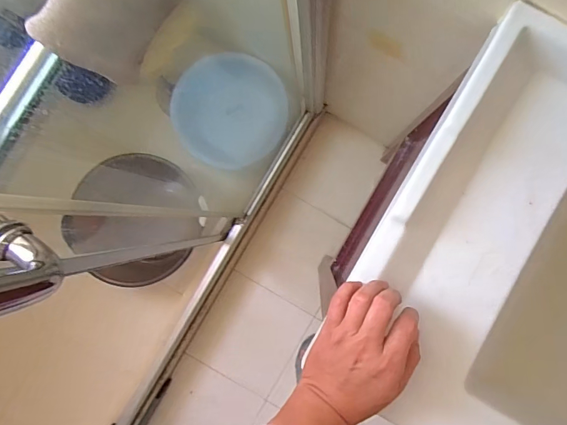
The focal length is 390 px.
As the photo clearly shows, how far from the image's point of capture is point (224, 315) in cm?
137.5

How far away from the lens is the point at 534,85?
418 millimetres

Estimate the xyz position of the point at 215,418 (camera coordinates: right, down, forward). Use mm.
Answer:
(-226, 714, 1423)

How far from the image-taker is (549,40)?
39.9cm

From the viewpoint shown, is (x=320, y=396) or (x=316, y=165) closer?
(x=320, y=396)

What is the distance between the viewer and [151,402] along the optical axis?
1.293 metres

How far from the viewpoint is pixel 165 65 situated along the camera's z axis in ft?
3.831

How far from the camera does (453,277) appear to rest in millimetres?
440

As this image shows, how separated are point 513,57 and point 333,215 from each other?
0.988m

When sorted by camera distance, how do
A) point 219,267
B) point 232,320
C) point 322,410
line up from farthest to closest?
point 232,320
point 219,267
point 322,410

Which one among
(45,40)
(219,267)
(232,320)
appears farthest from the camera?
(232,320)

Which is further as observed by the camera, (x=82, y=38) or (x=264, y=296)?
(x=264, y=296)

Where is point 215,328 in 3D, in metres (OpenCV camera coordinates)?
(-0.219, 0.393, 1.381)

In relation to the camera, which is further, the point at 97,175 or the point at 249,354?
the point at 249,354

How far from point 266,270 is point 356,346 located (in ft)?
3.304

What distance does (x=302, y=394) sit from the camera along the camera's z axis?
39.1 centimetres

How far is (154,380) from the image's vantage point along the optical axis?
125.5cm

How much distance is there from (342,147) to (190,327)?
0.746 meters

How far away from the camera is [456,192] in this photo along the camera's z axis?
435 millimetres

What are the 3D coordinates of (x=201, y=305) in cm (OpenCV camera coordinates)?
(-23.8, 27.9, 123.0)

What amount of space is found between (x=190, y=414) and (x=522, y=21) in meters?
1.452

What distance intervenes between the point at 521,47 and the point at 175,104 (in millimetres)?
1037

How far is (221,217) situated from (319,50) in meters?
0.555
